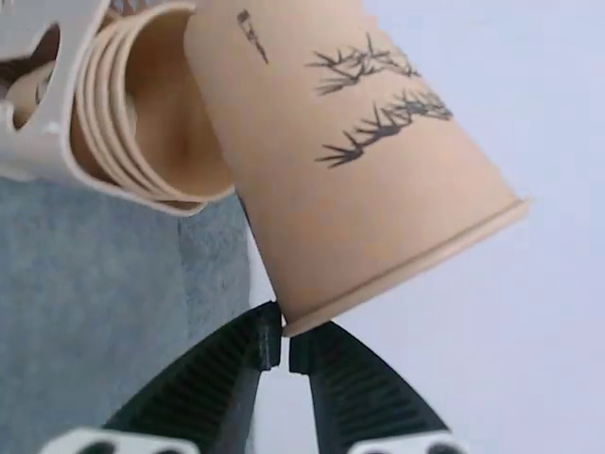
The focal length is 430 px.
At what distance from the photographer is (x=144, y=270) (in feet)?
1.307

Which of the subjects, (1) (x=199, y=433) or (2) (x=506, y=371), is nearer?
(1) (x=199, y=433)

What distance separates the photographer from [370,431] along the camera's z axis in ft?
0.263

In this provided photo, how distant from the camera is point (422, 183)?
9.5cm

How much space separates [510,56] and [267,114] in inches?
10.60

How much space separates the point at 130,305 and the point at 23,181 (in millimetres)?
148

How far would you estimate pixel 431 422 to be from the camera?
82 millimetres

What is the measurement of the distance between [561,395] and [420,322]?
4.93 inches

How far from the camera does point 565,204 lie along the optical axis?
12.79 inches

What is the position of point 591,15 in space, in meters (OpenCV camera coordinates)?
(0.189, -0.144, 0.287)

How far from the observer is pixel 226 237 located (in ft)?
1.614

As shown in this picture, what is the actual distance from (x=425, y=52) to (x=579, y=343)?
261 millimetres

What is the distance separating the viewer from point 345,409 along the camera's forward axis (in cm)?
8.6

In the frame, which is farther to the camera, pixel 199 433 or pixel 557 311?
pixel 557 311

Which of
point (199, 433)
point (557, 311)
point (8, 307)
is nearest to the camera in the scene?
point (199, 433)

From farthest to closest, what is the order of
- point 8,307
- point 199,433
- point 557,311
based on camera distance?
point 557,311 → point 8,307 → point 199,433

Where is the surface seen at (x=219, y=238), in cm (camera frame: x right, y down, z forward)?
(-10.5, 1.3, 48.1)

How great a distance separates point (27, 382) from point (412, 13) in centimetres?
40.8

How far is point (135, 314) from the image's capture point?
1.311ft

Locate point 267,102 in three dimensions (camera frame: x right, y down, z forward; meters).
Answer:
(-0.011, -0.031, 0.108)

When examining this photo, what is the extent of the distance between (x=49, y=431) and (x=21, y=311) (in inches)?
4.35

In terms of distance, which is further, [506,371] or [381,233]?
[506,371]

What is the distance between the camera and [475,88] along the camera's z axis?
0.323 metres
